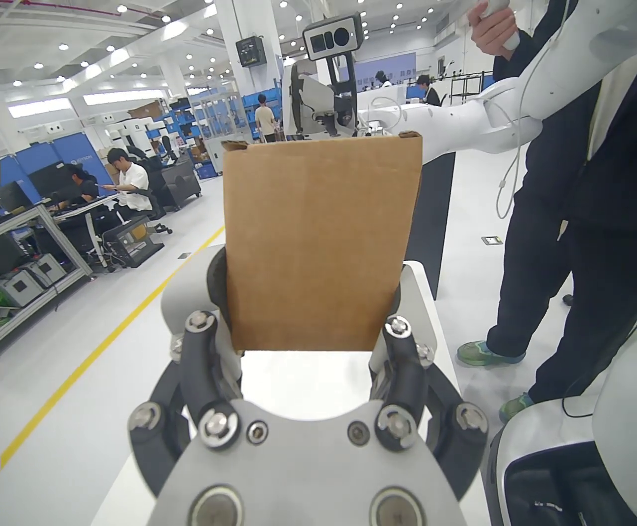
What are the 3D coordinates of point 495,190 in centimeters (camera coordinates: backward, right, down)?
(-250.2, 201.1, -83.1)

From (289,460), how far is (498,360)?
1364 millimetres

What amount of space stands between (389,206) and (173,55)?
8.426 meters

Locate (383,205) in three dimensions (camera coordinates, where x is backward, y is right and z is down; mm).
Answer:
(-97, 30, -25)

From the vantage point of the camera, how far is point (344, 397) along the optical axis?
1.440 feet

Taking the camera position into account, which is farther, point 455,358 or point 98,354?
point 98,354

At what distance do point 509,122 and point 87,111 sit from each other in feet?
27.758

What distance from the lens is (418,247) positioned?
124.6 centimetres

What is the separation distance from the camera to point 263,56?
5.628 metres

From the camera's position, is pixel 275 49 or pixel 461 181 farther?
pixel 275 49

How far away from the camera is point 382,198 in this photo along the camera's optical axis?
0.097 metres

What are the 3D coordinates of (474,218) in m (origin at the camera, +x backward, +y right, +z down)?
(-2.133, 1.492, -0.439)

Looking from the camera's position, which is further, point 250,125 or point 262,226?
point 250,125

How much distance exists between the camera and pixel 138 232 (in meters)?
2.676

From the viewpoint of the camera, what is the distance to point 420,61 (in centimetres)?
573.8

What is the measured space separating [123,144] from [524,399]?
16.852 ft

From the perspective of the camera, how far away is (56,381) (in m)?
1.475

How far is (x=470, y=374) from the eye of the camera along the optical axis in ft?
3.436

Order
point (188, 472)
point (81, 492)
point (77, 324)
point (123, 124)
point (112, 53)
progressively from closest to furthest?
point (188, 472), point (81, 492), point (77, 324), point (123, 124), point (112, 53)

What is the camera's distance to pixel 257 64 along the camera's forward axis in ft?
18.639

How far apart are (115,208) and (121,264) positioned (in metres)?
0.663

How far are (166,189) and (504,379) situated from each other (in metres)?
4.658

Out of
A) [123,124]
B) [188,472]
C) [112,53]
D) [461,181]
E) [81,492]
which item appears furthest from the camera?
[112,53]
